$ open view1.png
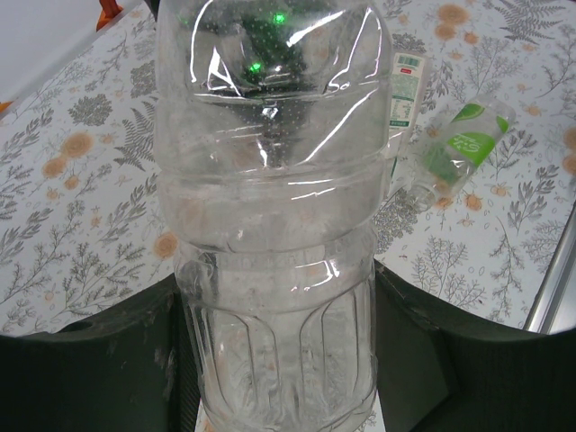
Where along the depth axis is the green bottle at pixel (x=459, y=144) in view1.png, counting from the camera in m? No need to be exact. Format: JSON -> {"estimate_m": 0.38}
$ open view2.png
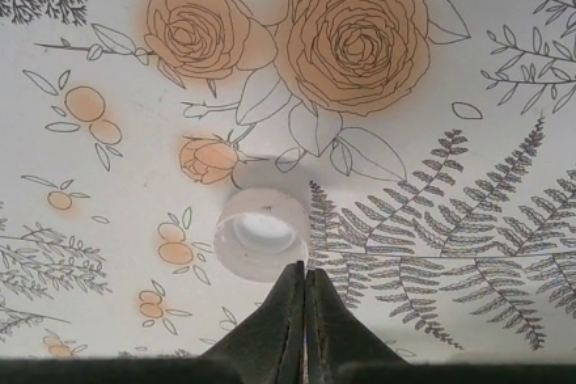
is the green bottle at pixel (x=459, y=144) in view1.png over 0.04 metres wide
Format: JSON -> {"estimate": true}
